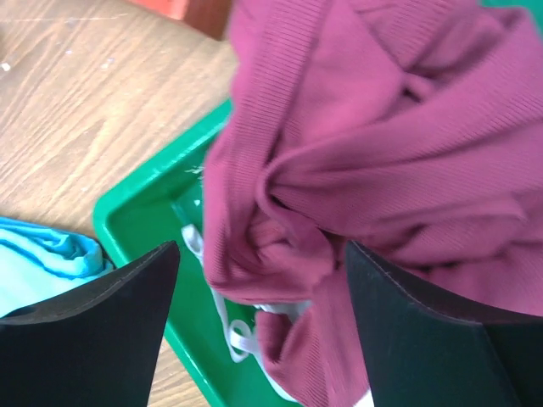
how far forward must the claw go to be level with the blue cloth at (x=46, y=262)
A) 0.137 meters
B) 0.082 meters
C) 0.049 meters
D) 0.029 meters
Answer: C
how far left-right is the blue cloth relative to the hand
A) 0.167 meters left
B) 0.167 meters right
Answer: A
